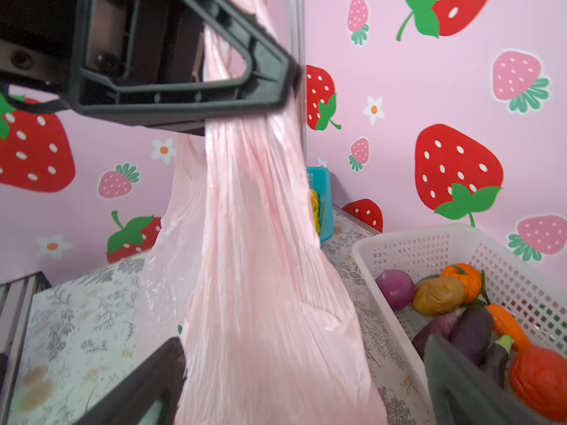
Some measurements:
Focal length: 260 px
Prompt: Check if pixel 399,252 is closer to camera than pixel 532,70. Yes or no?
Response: no

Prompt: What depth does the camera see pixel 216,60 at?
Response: around 9.3 cm

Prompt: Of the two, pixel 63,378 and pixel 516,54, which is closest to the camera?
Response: pixel 516,54

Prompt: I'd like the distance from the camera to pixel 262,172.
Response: around 10.0 cm

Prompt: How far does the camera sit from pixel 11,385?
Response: around 43.6 cm

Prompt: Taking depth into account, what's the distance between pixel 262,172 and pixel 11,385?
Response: around 58.2 cm

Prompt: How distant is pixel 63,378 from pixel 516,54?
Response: around 83.4 cm

